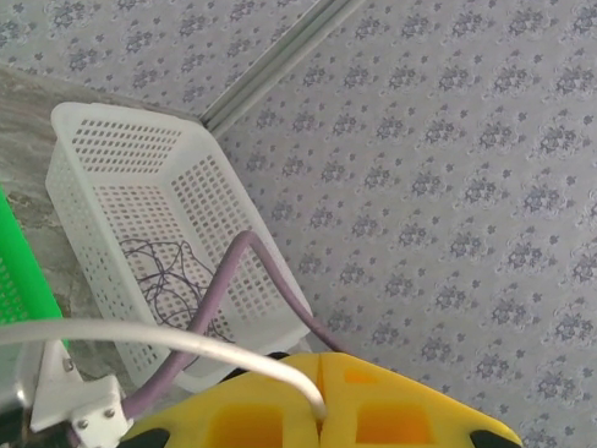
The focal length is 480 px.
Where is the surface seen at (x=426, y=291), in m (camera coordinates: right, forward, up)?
(0.206, 0.771, -0.108)

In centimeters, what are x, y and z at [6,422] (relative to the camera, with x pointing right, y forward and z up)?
(-9.9, 16.8, -6.8)

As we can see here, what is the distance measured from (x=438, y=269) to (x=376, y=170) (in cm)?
19.5

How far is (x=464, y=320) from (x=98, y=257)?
1.742ft

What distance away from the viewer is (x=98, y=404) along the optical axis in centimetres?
20.7

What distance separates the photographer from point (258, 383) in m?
0.078

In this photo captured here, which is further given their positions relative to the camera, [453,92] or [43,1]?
[453,92]

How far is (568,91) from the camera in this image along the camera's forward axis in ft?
2.159

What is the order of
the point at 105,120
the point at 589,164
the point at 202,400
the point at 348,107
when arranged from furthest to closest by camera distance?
the point at 348,107 > the point at 589,164 > the point at 105,120 > the point at 202,400

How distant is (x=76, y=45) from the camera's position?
2.249ft

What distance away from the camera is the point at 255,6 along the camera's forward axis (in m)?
0.778

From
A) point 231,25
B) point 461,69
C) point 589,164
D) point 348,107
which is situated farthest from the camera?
point 348,107

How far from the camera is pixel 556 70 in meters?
0.666

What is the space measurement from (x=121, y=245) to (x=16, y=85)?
262 mm

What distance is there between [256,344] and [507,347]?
379 mm

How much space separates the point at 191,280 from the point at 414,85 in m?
0.470

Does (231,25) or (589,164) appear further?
(231,25)

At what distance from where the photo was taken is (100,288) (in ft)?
1.708

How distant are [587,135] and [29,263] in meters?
0.688

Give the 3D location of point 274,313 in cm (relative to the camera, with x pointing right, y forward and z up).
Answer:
(-3.2, 66.7, -12.3)

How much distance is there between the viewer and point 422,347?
0.774m

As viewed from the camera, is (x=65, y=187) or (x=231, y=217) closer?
(x=65, y=187)

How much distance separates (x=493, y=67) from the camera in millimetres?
712
